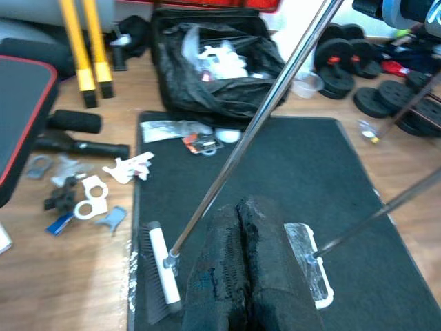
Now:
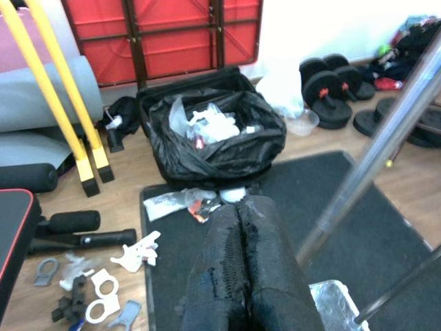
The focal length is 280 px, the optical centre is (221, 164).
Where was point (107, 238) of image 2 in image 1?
[101, 148]
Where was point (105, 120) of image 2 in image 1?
[112, 36]
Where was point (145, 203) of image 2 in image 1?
[142, 124]
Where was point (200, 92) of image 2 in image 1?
[217, 27]
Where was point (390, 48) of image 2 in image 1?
[407, 33]
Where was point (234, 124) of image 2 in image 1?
[244, 68]
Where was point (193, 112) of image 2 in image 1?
[206, 46]
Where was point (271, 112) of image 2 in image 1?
[282, 64]
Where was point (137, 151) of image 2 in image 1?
[140, 75]
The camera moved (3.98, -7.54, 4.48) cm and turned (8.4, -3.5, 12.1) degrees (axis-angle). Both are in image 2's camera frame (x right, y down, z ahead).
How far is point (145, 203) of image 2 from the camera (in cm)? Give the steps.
Same point in image 1: (142, 124)
Lens distortion: small
Without the rotation = (142, 124) rotated by (-8.4, 3.5, -12.1) degrees = (158, 181)
Shift in y = 181 − 203 = -22 px
Pixels from centre = 181 − 164 = 17 px
Depth = (focal length × move down − pixels from centre × move ahead) ÷ shift = (280 × (-7.54) − 17 × 4.48) ÷ (-22) = (-2111.2 − 76.16) ÷ (-22) = -2187.36 ÷ (-22) = 99.4 cm
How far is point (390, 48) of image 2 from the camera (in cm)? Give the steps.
Same point in image 1: (407, 33)
Lens distortion: small
Without the rotation = (407, 33) rotated by (-8.4, 3.5, -12.1) degrees = (392, 40)
Shift in y = 40 − 48 = -8 px, too small to triangulate
Estimated depth ≈ 162.5 cm
